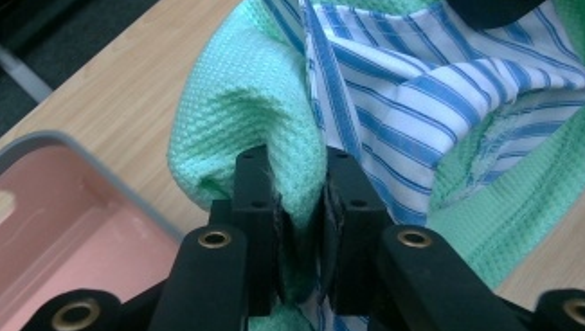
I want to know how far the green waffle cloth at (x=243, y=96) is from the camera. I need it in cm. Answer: 9.2 cm
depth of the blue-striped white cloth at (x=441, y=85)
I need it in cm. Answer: 10.6 cm
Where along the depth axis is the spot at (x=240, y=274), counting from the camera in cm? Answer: 6.3 cm
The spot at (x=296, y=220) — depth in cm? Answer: 9.1 cm
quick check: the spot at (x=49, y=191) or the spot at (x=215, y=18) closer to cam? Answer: the spot at (x=49, y=191)
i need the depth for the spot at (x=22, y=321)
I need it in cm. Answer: 26.5 cm
